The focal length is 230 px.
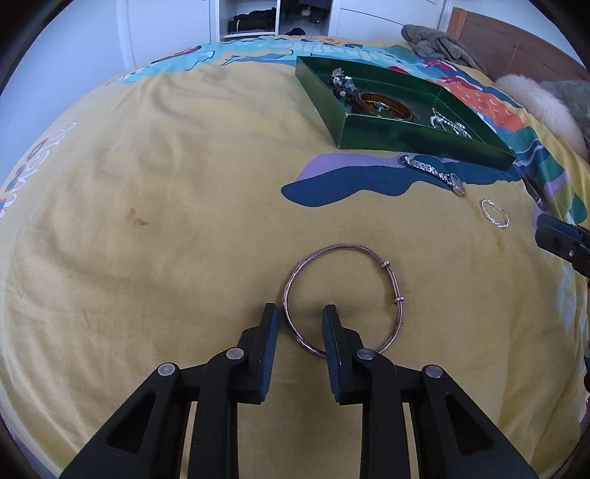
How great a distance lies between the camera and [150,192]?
14.0 centimetres

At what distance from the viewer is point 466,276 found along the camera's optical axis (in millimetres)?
130

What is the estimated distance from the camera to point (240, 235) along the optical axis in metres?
0.132

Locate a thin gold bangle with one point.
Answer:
[345,299]

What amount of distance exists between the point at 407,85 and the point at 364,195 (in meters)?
0.344

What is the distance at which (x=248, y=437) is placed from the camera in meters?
0.079

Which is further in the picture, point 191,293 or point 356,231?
point 356,231

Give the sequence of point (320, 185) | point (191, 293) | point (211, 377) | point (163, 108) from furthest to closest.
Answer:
point (163, 108), point (320, 185), point (191, 293), point (211, 377)

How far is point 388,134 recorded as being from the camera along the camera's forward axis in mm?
171

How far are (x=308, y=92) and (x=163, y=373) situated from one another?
0.298 m

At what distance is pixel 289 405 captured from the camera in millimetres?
90

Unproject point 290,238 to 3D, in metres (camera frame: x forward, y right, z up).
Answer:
(0.135, -0.006, 0.007)

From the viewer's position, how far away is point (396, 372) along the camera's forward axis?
65mm

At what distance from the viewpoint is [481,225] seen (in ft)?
0.517

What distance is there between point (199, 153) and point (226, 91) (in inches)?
5.45

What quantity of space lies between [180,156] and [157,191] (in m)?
0.042

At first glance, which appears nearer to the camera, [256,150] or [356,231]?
[356,231]

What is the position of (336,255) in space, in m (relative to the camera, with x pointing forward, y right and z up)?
(0.133, 0.021, -0.003)
